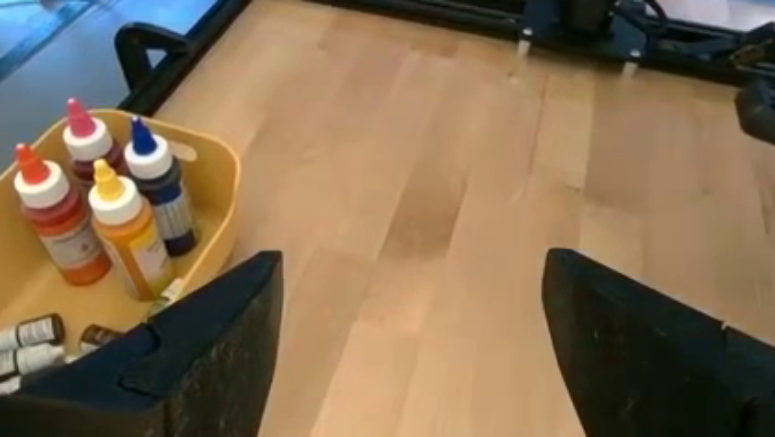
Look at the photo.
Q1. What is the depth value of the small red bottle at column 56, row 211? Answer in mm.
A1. 365 mm.

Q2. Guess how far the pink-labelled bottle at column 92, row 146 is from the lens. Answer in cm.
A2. 38.5 cm.

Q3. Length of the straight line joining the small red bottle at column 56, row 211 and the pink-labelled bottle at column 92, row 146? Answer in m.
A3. 0.047 m.

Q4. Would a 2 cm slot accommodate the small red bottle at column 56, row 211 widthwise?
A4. Nope.

